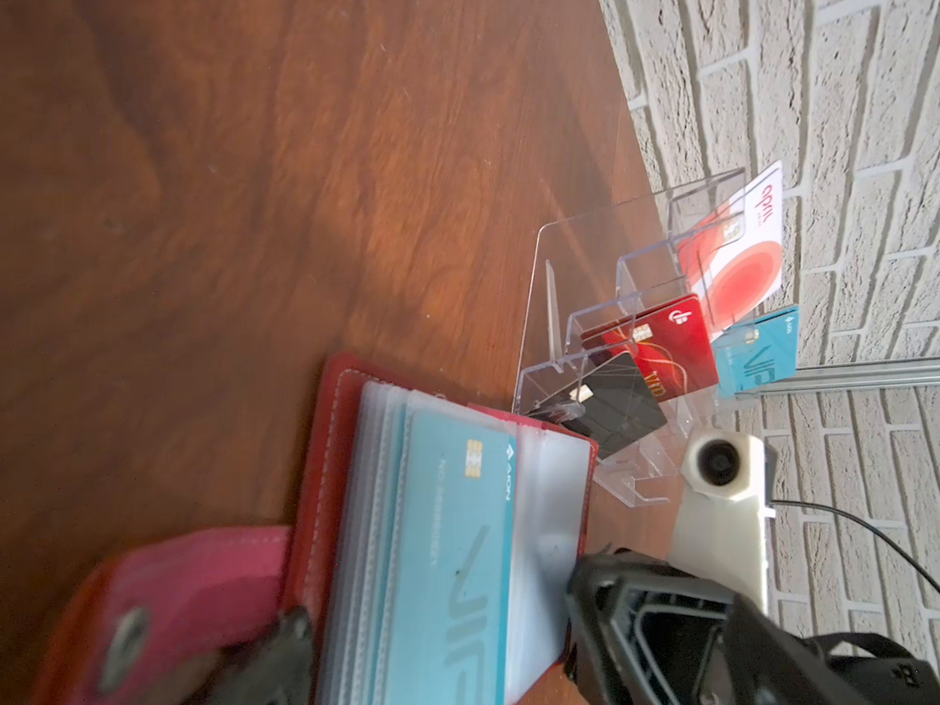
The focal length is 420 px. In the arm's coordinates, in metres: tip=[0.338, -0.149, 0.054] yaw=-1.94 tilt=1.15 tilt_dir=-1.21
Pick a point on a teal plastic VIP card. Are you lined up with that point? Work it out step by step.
Teal plastic VIP card: pixel (451, 563)
Where the gripper would land if it went straight down: (426, 608)
Offset right in the image ≈ 0.008 m
Offset up in the image ≈ 0.010 m
Image right, in the arm's axes = (cos(yaw), sin(yaw)) = (cos(-1.94), sin(-1.94)) = (-0.361, -0.933)
Image up, in the arm's axes = (-sin(yaw), cos(yaw)) = (0.933, -0.361)
Move = offset right × image right + offset up × image up = 0.008 × (-0.361, -0.933) + 0.010 × (0.933, -0.361) = (0.006, -0.011) m
Target = tip + move = (0.338, -0.149) + (0.006, -0.011) = (0.344, -0.160) m
Length of the move = √(0.006² + (-0.011)²) = 0.013 m
Lined up (within 0.02 m)? 0.013 < 0.02, so yes
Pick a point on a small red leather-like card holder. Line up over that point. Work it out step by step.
Small red leather-like card holder: pixel (327, 448)
Where the gripper would land if it went straight down: (426, 608)
Offset right in the image ≈ -0.023 m
Offset up in the image ≈ 0.037 m
Image right, in the arm's axes = (cos(yaw), sin(yaw)) = (cos(-1.94), sin(-1.94)) = (-0.361, -0.933)
Image up, in the arm's axes = (-sin(yaw), cos(yaw)) = (0.933, -0.361)
Move = offset right × image right + offset up × image up = -0.023 × (-0.361, -0.933) + 0.037 × (0.933, -0.361) = (0.043, 0.008) m
Target = tip + move = (0.338, -0.149) + (0.043, 0.008) = (0.381, -0.141) m
Length of the move = √(0.043² + 0.008²) = 0.044 m
Lined up to begin with (within 0.02 m)? 0.044 ≥ 0.02, so no
